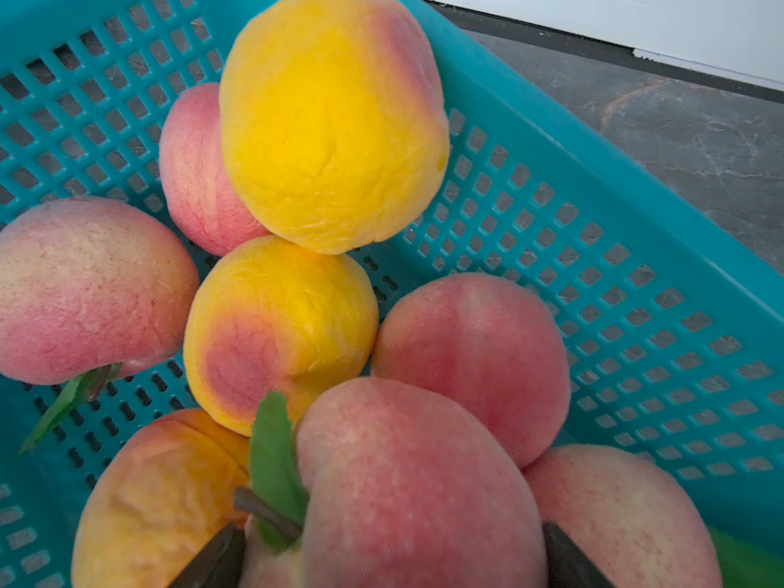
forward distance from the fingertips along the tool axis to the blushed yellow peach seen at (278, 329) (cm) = 4.5
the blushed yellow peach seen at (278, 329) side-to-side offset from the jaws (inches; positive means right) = -1.5
